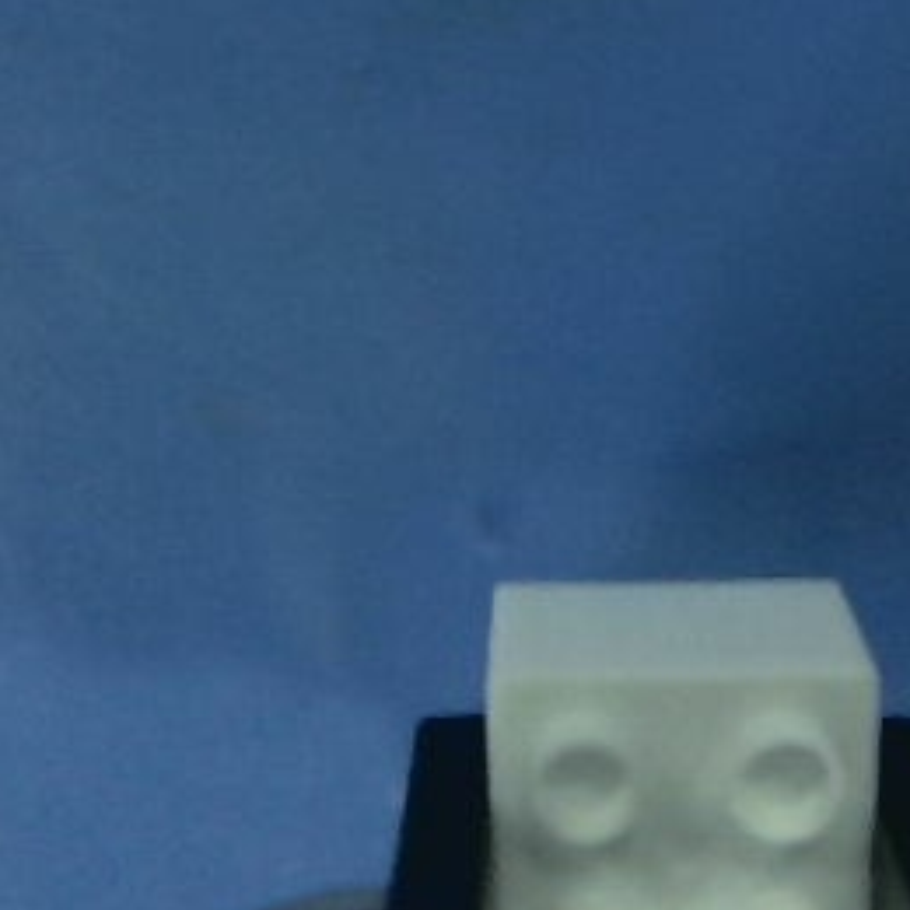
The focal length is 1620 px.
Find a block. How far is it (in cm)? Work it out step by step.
Position in the image: (677, 722)
Edge pixels: (491, 803), (873, 803)
Apparent size = 873 - 491 = 382 px
Real size ≈ 3.3 cm
Distance = focal length * real size / apparent size = 1620 * 3.3 / 382 = 14.0 cm
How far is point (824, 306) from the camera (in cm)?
16.1
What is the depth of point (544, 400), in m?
0.162
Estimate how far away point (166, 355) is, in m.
0.163
